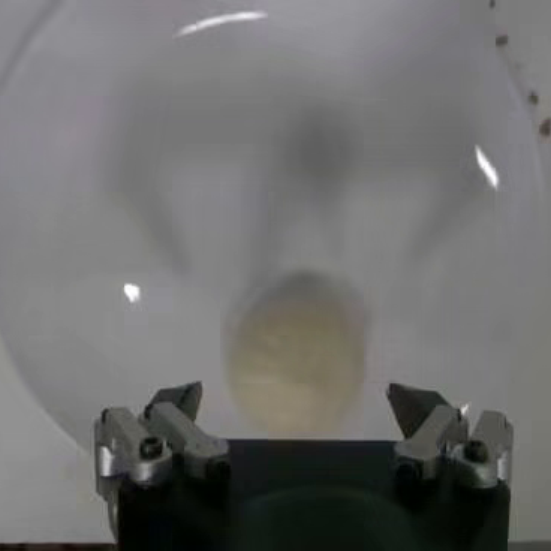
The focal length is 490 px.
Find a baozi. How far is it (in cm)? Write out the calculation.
Location: (297, 351)
Edges: (225, 353), (364, 353)
Span in the image = 364 − 225 = 139 px
Actual span ≈ 8.8 cm
Depth = focal length × actual span ÷ span in the image = 490 × 8.8 ÷ 139 = 31.0 cm
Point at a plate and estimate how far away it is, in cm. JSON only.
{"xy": [90, 211], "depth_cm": 27.4}
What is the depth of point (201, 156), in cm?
28.0
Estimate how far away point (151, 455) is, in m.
0.14
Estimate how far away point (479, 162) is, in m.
0.30
